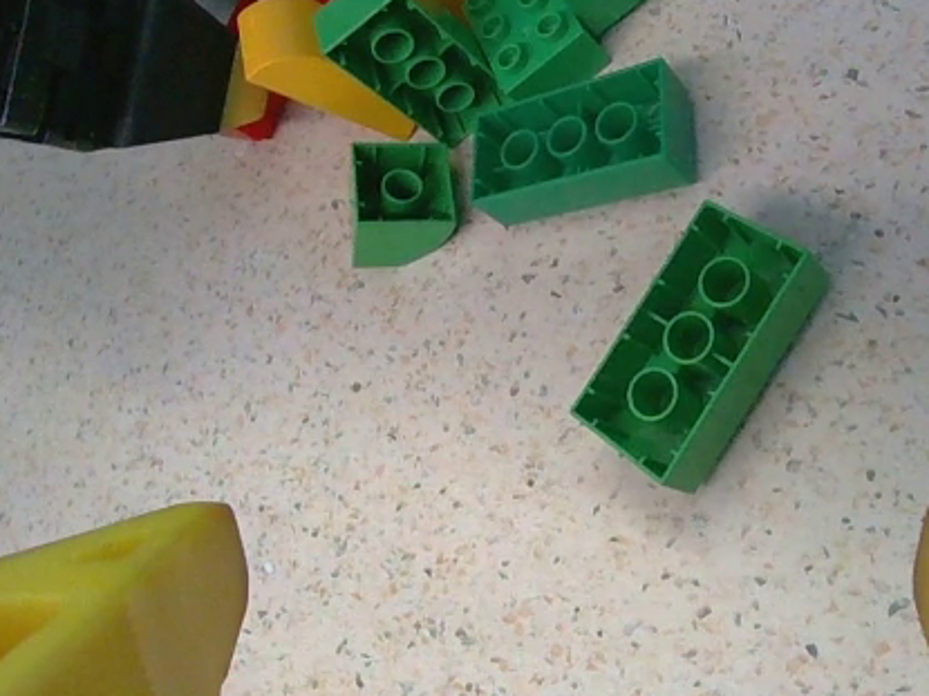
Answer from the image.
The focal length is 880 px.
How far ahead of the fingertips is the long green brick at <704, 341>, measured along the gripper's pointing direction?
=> approx. 11.9 cm
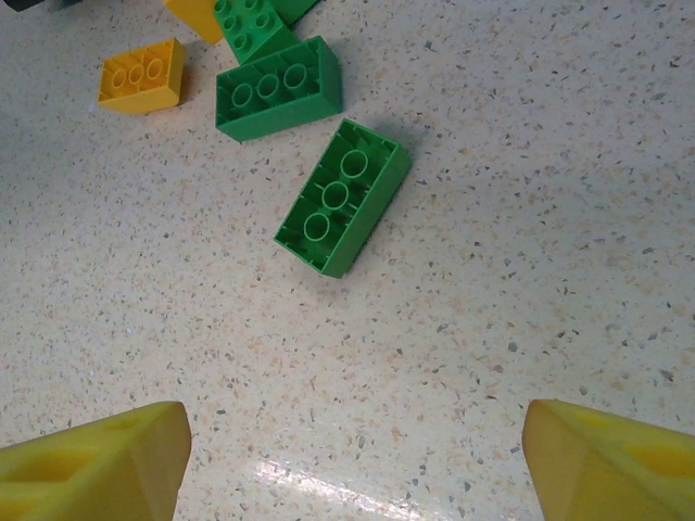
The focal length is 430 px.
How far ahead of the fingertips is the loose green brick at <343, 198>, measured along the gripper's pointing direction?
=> approx. 12.1 cm
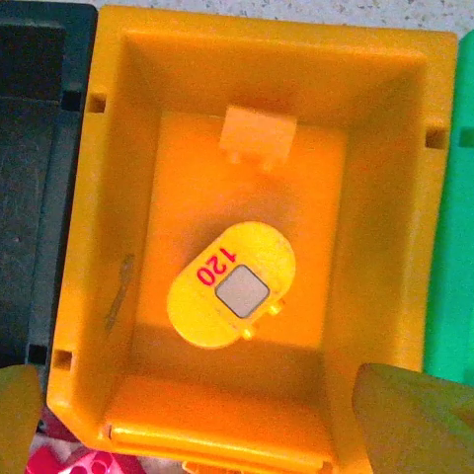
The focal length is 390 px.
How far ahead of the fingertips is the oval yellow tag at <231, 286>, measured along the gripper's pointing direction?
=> approx. 7.6 cm
